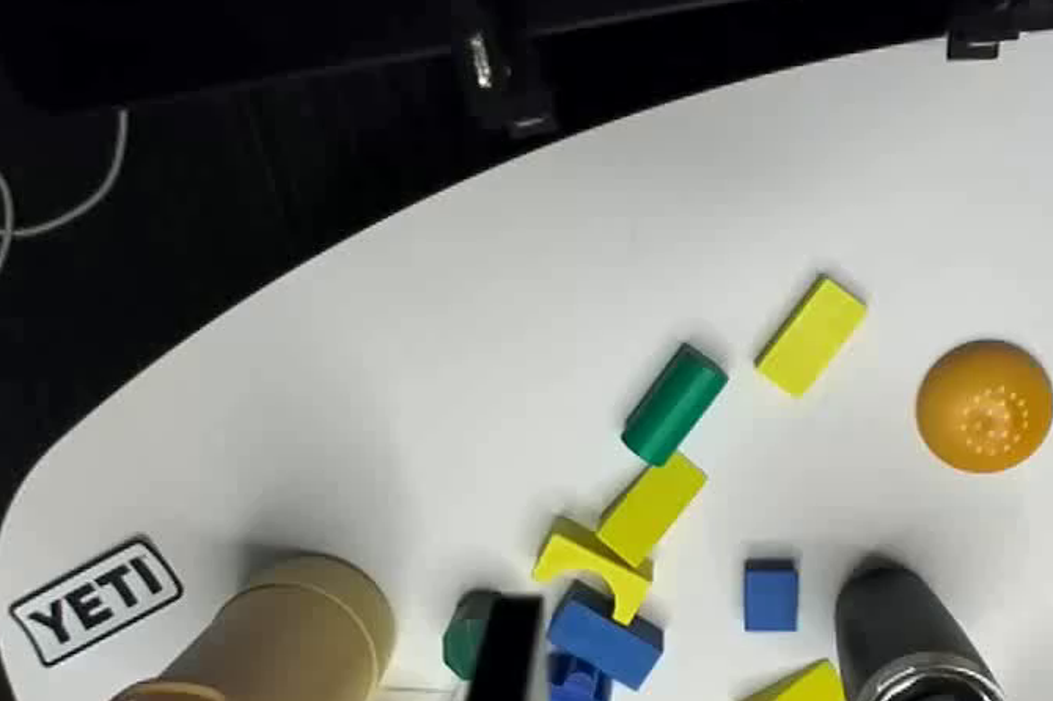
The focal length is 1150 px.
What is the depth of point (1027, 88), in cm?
55.9
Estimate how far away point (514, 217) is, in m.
0.590
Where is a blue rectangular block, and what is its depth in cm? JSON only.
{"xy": [616, 645], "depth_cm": 62.9}
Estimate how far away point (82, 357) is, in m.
1.355
